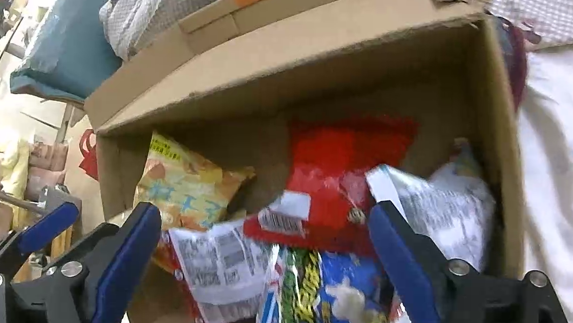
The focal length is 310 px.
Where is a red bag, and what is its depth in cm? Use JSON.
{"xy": [323, 206], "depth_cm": 16.9}
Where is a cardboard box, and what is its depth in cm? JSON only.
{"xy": [384, 48], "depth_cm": 12.7}
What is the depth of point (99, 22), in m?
0.587
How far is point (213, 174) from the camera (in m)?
0.224
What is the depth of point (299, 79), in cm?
16.5
